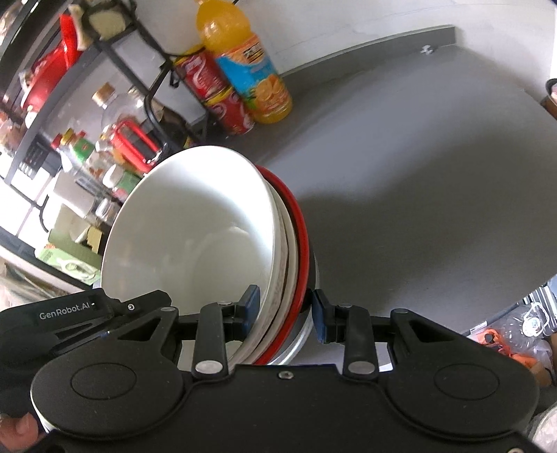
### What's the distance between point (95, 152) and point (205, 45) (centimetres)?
~26.2 centimetres

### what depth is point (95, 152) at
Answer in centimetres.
~35.3 centimetres

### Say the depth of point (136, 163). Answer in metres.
~0.320 metres

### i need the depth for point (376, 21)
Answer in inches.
~14.3 inches

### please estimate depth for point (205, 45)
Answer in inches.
~12.6 inches

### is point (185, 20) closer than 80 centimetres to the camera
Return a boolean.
true

